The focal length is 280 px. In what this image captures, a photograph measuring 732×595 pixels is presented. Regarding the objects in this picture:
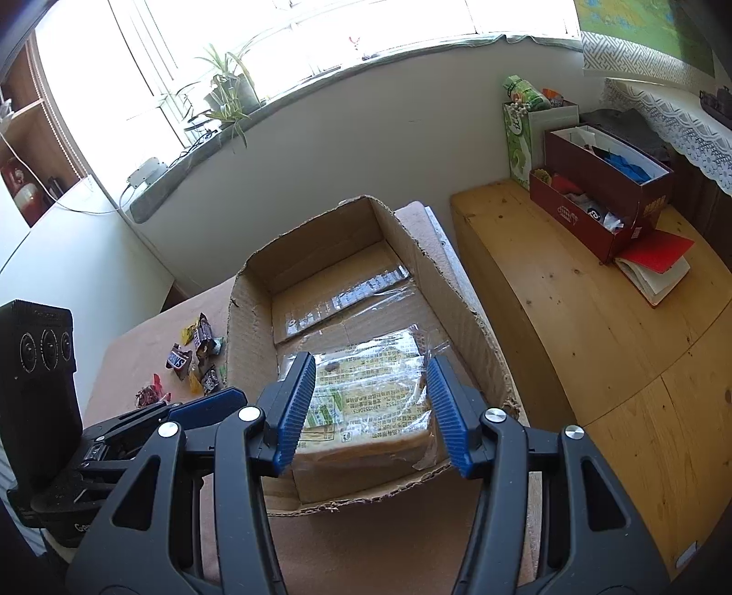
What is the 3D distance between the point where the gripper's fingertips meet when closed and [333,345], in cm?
12.7

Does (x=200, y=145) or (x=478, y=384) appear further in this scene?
(x=200, y=145)

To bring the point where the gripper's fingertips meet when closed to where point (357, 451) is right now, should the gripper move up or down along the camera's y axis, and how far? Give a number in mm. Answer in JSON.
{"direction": "down", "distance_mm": 57}

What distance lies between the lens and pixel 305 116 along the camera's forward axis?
0.574m

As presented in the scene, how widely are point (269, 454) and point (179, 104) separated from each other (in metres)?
1.641

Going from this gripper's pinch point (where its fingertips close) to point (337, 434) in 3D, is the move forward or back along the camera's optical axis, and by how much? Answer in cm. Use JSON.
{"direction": "forward", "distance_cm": 2.5}

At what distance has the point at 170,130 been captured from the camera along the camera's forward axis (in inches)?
40.29

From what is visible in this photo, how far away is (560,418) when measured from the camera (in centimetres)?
36.1

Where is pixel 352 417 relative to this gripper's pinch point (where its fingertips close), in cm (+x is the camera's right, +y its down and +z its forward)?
(-1.0, 4.1, 2.9)

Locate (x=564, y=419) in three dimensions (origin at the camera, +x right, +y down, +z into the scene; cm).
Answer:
(32.5, 21.5, 34.7)

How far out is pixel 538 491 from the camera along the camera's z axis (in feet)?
0.389

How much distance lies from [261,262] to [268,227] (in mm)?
520

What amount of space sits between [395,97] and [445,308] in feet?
1.979

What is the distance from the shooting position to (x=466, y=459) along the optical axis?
0.064 metres

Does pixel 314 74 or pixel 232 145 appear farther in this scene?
pixel 314 74

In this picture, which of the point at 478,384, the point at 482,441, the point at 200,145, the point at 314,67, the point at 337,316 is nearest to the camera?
the point at 482,441

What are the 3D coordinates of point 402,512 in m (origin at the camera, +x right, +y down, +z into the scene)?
(0.023, 0.145, 0.140)

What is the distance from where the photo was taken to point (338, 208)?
0.953 feet

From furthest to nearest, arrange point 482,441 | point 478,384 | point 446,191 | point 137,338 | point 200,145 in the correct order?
point 446,191, point 200,145, point 137,338, point 478,384, point 482,441

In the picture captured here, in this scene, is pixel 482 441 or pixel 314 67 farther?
pixel 314 67

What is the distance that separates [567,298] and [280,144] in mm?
730

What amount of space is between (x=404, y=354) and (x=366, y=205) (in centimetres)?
17.5

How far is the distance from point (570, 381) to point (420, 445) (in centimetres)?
37.1

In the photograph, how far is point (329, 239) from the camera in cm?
31.1

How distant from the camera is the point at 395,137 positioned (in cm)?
64.0

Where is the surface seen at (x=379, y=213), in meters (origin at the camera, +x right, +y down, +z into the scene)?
(0.012, -0.077, 0.280)

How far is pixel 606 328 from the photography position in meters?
0.369
